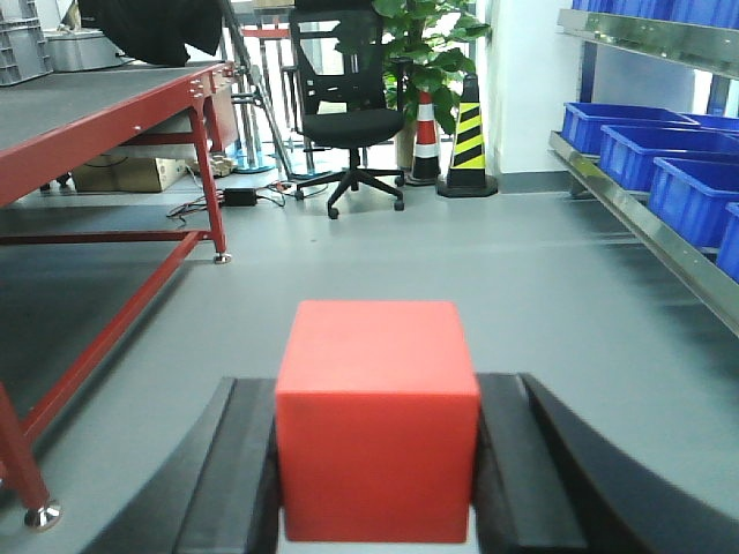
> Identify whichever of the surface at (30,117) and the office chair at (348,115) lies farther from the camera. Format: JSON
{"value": "office chair at (348,115)"}
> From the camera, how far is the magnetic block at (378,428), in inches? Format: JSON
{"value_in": 4.3}
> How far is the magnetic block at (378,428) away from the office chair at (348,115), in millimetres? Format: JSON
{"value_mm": 2936}
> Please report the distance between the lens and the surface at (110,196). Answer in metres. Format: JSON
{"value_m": 3.556}
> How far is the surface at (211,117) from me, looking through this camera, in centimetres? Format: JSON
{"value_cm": 250.2}
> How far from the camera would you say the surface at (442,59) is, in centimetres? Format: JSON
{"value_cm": 319.5}
